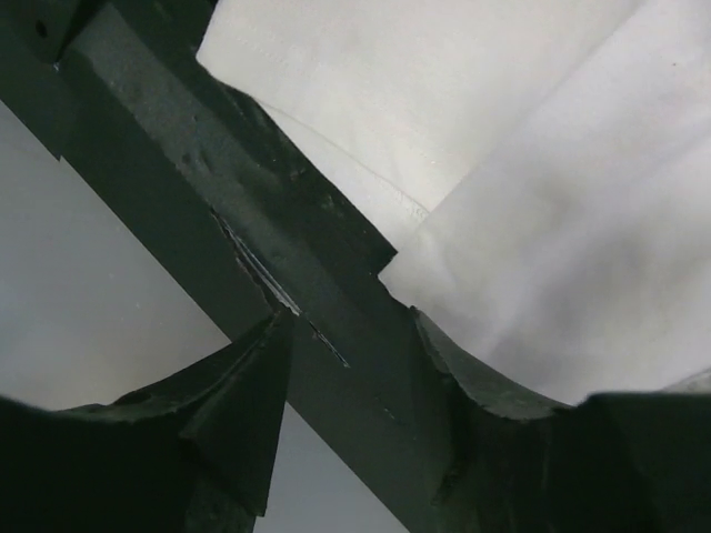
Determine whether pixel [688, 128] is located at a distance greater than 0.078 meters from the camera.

yep

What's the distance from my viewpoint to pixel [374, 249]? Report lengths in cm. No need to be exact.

~18 centimeters

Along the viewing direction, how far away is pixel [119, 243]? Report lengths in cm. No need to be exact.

~23 centimeters

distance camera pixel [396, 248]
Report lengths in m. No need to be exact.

~0.17 meters

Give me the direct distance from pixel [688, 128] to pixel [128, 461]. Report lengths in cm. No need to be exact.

~15 centimeters

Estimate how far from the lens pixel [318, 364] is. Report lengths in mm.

~219 millimeters

